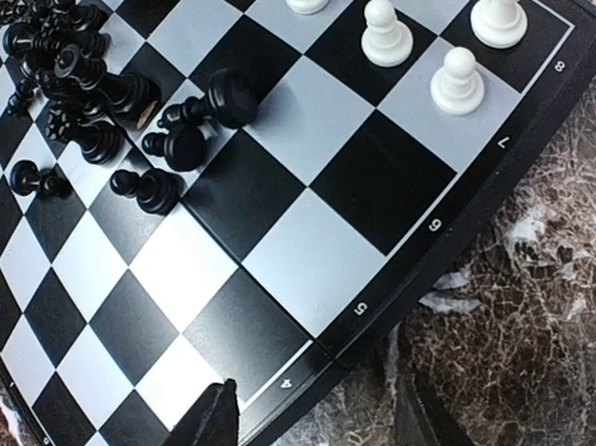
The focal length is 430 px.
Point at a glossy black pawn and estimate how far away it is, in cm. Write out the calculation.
Location: (156, 188)
Edge pixels: (144, 173), (144, 212)
Apparent size = 212 - 173 = 39 px
Physical size: about 1.3 cm
Distance from the camera = focal length * physical size / apparent size = 430 * 1.3 / 39 = 14.3 cm
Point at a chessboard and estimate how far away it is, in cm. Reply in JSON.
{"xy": [322, 213], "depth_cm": 12.6}
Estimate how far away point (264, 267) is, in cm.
12.8
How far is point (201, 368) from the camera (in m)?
0.128
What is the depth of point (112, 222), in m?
0.147
